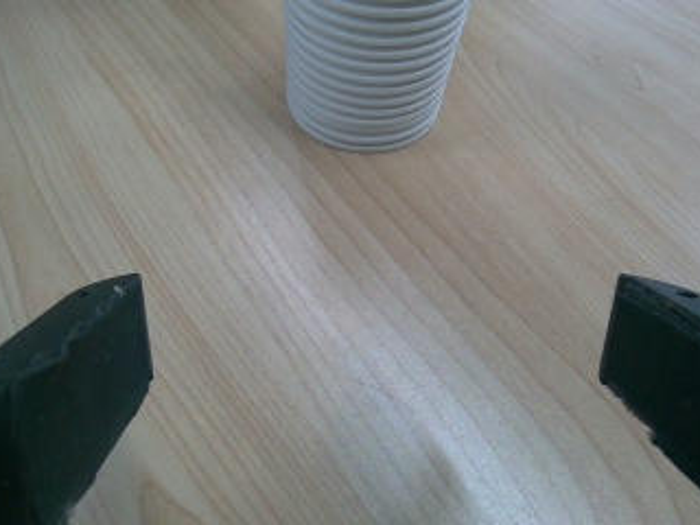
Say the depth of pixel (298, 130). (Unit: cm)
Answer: around 21.7 centimetres
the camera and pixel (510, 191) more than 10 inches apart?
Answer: no
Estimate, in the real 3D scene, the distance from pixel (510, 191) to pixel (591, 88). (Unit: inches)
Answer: around 3.5 inches
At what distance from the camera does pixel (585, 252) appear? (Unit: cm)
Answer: around 19.2 centimetres
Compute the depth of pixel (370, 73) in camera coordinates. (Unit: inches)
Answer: around 7.0 inches
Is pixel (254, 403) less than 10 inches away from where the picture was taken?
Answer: yes
